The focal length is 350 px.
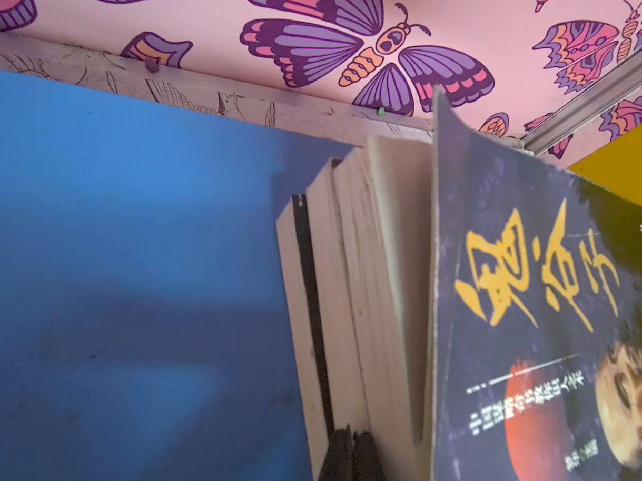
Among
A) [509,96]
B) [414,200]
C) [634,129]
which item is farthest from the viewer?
[509,96]

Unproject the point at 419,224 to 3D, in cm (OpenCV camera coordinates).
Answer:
(2.7, -0.4, 9.3)

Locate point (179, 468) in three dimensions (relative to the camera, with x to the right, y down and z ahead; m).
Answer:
(-0.039, 0.060, 0.103)

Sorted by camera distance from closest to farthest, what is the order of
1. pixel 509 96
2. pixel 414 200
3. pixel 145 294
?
1. pixel 414 200
2. pixel 145 294
3. pixel 509 96

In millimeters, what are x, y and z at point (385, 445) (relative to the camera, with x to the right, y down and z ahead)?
(16, 46, 83)

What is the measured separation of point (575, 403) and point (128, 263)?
14.8 centimetres

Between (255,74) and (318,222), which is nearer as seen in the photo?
(318,222)

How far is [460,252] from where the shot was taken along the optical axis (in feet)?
0.287

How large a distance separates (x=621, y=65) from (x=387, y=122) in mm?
370

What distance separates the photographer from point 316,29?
1.149 feet

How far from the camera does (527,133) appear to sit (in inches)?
23.86

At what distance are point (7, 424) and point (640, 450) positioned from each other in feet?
0.651

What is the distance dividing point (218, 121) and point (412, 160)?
0.089 metres

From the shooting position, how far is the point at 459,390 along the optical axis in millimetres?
79

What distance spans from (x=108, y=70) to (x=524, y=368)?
1.165 ft

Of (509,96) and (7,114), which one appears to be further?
(509,96)

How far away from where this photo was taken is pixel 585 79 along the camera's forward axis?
20.08 inches

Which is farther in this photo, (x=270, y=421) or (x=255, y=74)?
(x=255, y=74)

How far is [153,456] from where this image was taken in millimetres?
101

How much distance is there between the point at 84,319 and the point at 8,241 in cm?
2.8

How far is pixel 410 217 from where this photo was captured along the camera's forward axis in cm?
9.2

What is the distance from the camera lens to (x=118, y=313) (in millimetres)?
111

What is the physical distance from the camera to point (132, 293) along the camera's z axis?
0.114 meters
